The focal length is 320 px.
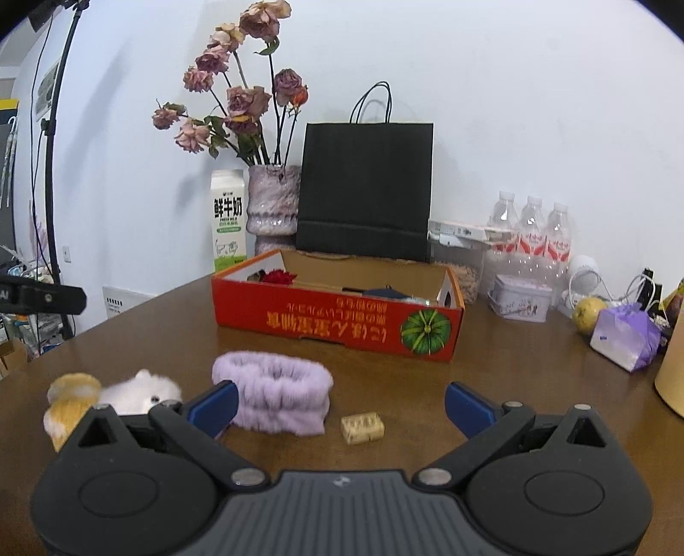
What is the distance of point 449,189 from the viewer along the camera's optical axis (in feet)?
1.982

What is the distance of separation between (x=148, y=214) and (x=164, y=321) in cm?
64.5

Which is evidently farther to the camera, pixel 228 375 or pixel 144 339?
pixel 144 339

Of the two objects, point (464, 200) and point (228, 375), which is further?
point (464, 200)

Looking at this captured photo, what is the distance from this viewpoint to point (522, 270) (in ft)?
1.839

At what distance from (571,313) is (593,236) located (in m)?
0.186

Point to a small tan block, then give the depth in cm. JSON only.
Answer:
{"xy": [362, 427], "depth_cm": 24.1}

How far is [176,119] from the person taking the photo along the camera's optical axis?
553 millimetres

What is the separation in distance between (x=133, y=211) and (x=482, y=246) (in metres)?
1.052

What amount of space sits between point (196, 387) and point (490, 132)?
2.226 feet

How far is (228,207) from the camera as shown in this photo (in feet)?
1.951

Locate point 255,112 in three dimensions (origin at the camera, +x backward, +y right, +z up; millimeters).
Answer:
(-479, -157, 351)

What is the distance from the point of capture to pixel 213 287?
0.407m

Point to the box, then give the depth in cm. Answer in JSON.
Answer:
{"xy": [338, 319], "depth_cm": 37.7}

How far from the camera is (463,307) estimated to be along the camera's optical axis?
0.342 meters

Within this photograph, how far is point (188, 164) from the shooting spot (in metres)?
0.764

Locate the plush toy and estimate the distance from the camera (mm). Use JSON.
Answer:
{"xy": [116, 394], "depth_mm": 173}

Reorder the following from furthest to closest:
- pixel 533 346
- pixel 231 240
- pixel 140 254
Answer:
1. pixel 140 254
2. pixel 231 240
3. pixel 533 346

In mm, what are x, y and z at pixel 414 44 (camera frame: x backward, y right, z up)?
(-504, 156, 577)

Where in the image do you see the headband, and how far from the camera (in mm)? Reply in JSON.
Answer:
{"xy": [274, 391], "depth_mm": 219}

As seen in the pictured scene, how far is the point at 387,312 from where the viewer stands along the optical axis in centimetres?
35.9
